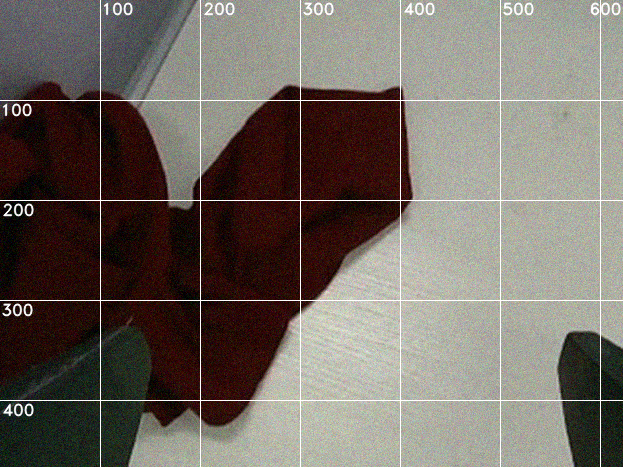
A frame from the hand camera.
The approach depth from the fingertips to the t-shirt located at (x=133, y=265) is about 7.4 inches.
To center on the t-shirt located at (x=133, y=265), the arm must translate left.
